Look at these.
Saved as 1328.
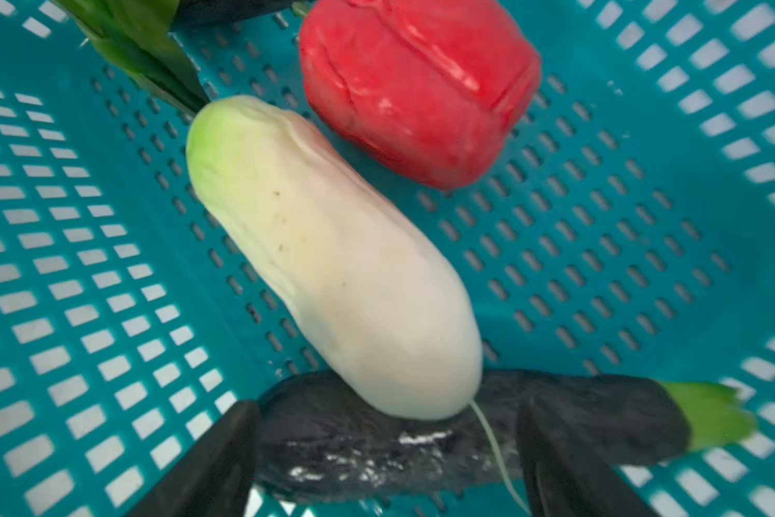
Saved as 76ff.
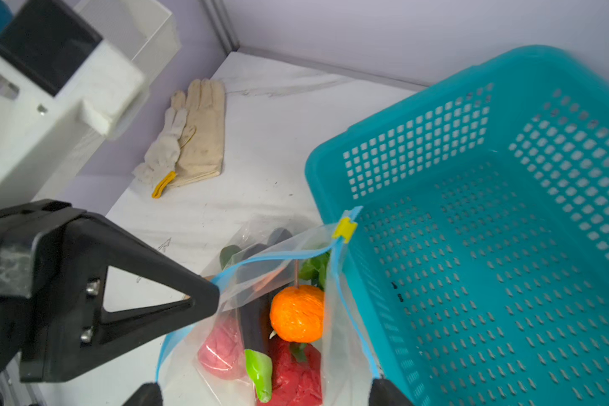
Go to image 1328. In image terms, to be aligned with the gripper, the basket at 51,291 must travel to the right.
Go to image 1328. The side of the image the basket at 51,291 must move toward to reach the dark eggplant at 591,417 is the right.
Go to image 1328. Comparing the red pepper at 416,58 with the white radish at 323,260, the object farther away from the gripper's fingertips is the red pepper.
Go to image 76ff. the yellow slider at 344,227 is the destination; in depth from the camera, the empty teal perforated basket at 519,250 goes closer
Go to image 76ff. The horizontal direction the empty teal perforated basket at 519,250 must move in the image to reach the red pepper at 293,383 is left.
